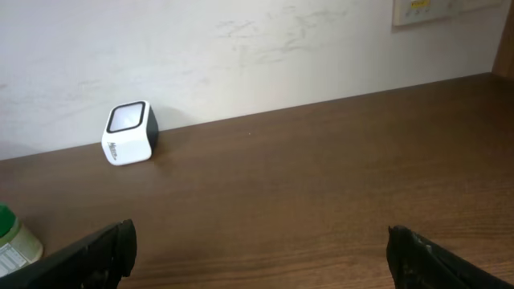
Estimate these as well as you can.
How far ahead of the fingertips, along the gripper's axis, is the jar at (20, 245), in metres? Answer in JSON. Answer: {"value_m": 0.158}
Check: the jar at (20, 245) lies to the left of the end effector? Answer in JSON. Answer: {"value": true}
